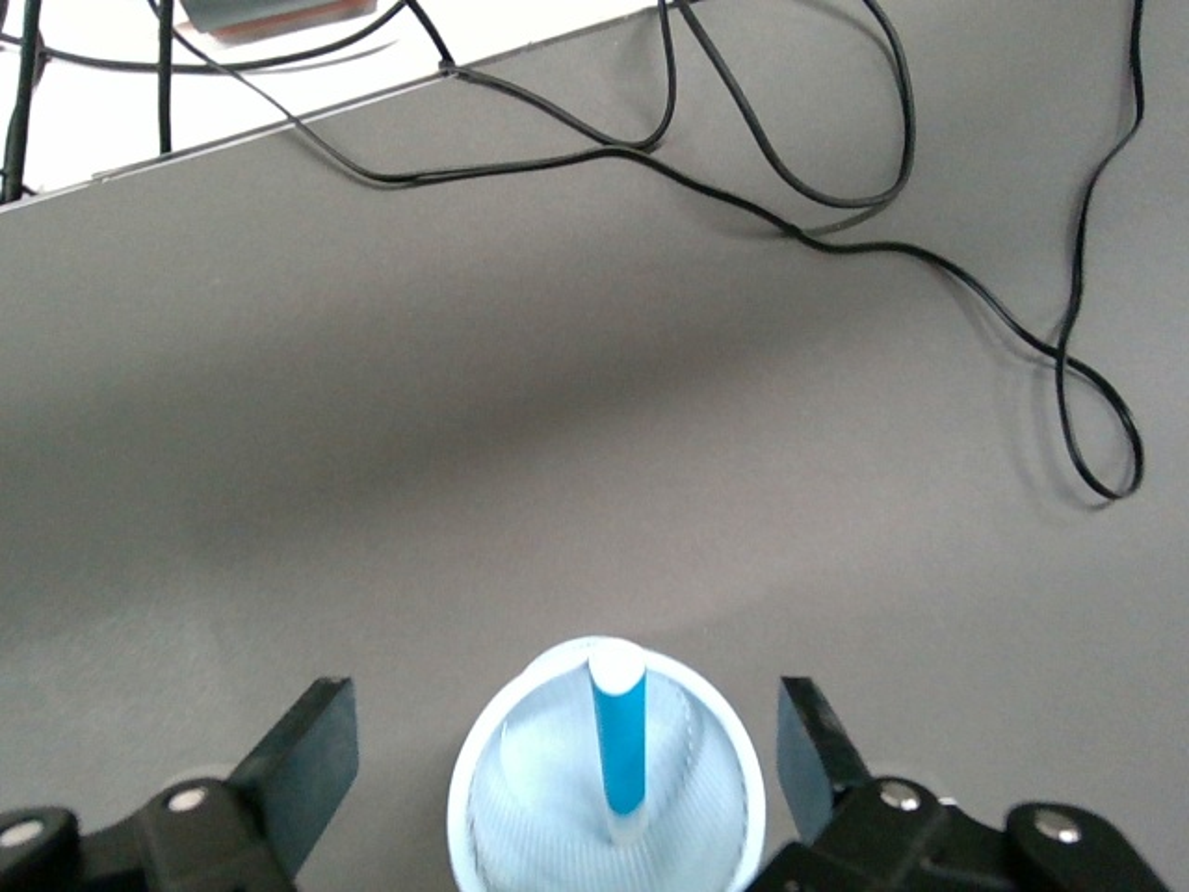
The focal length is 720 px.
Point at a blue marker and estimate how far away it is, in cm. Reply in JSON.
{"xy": [617, 660], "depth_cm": 18.9}
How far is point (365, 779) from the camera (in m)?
0.286
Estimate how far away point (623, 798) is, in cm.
24.1
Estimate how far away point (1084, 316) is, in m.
0.353
